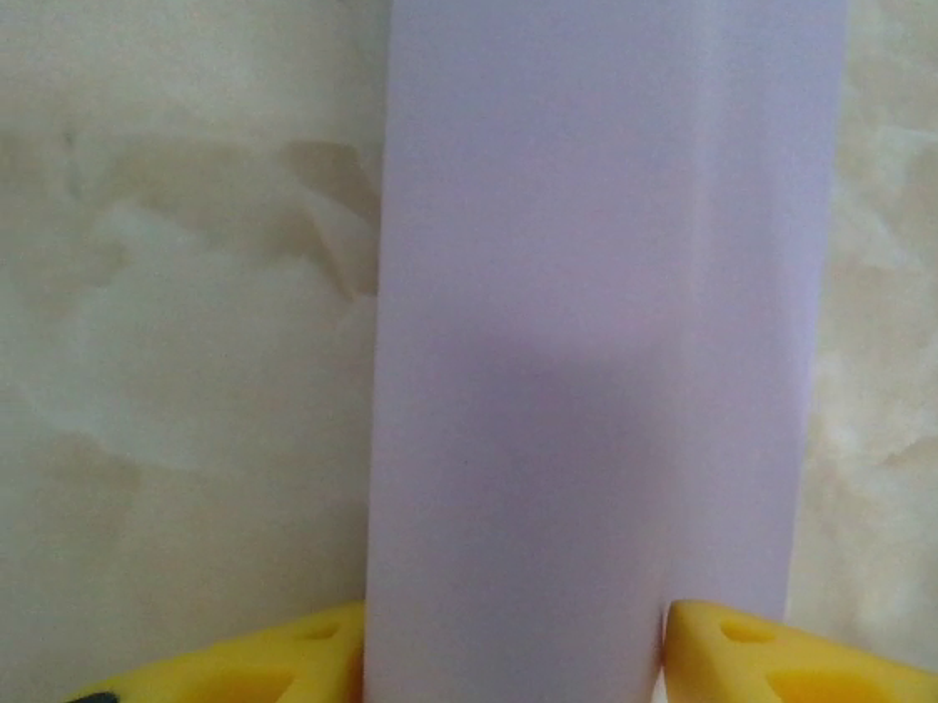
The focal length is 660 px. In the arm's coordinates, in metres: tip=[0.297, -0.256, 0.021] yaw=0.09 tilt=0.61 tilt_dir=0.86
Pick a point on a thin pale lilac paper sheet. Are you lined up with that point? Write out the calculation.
Thin pale lilac paper sheet: pixel (610, 152)
Spot straight below the gripper: (528, 631)
Gap right in the image ≈ -0.005 m (as if seen from straight overhead; perspective puts the point's pixel right of the landing spot)
Gap up in the image ≈ 0.060 m
Image right, in the arm's axes = (cos(yaw), sin(yaw)) = (cos(0.09), sin(0.09)) = (0.996, 0.090)
Image up, in the arm's axes = (-sin(yaw), cos(yaw)) = (-0.090, 0.996)
Move = gap right · image right + gap up · image up = -0.005 · (0.996, 0.090) + 0.060 · (-0.090, 0.996) = (-0.010, 0.059) m
Goal = tip + move = (0.297, -0.256) + (-0.010, 0.059) = (0.287, -0.197) m
Distance to move = √((-0.010)² + 0.059²) = 0.060 m
Lined up (within 0.02 m)? 0.060 ≥ 0.02, so no
